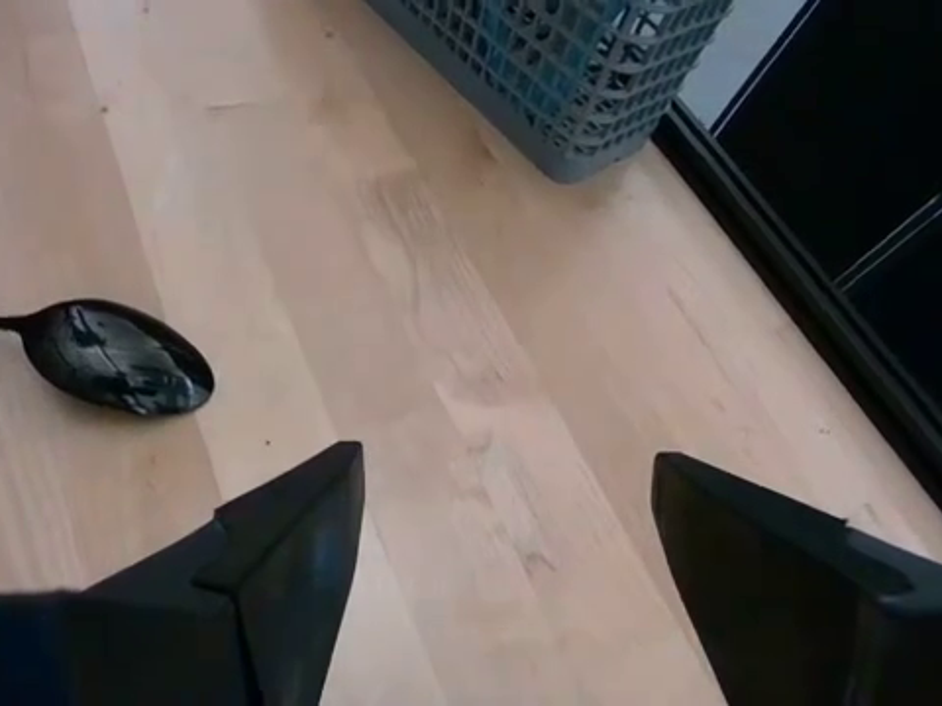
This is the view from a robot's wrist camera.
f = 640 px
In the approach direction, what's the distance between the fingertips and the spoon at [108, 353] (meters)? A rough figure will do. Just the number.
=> 0.12
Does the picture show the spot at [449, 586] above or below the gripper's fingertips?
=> below
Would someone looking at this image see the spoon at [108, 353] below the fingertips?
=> no
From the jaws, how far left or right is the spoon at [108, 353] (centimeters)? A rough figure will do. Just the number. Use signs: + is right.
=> -13
